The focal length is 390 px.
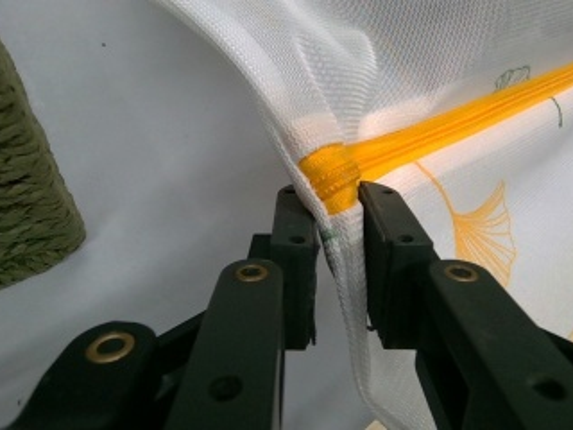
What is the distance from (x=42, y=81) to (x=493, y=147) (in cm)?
18.7

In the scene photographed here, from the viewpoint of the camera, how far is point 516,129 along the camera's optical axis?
0.592 feet

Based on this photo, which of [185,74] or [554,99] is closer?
[185,74]

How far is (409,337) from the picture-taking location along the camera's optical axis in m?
0.078

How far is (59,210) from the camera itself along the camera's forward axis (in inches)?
3.83

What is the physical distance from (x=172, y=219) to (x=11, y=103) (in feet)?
0.247

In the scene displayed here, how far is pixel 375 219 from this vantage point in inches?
3.44

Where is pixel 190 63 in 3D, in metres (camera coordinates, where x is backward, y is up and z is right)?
(-0.163, 0.062, -0.039)

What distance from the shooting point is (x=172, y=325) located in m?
0.123

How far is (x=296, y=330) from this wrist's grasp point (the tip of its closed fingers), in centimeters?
3.8

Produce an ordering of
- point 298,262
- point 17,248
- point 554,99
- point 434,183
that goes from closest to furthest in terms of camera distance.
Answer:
point 298,262, point 17,248, point 434,183, point 554,99

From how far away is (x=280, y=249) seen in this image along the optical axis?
0.264ft

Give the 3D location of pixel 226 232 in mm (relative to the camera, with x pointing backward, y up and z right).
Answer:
(-139, -6, -21)

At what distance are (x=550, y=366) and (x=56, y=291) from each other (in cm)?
12.4

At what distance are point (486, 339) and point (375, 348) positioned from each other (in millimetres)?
40

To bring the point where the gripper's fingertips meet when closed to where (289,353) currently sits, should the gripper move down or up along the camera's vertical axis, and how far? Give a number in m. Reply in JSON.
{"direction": "down", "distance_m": 0.037}

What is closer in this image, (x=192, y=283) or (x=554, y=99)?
(x=192, y=283)

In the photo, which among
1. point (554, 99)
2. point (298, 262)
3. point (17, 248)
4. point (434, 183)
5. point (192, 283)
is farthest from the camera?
point (554, 99)

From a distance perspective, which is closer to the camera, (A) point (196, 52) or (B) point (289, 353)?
(B) point (289, 353)

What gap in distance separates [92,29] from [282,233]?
130 millimetres

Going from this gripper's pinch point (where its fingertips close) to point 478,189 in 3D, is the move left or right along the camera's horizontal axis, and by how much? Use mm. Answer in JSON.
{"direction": "right", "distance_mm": 70}

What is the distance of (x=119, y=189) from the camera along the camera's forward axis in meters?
0.136

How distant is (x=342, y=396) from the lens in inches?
4.95

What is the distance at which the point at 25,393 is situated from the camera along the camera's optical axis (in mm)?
108

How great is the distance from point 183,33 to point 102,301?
0.114 metres

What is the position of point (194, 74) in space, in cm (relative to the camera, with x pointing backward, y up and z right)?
(-16.1, 5.7, -3.7)

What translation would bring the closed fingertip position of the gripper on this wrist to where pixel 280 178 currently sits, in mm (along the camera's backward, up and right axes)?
(-39, 22, -19)
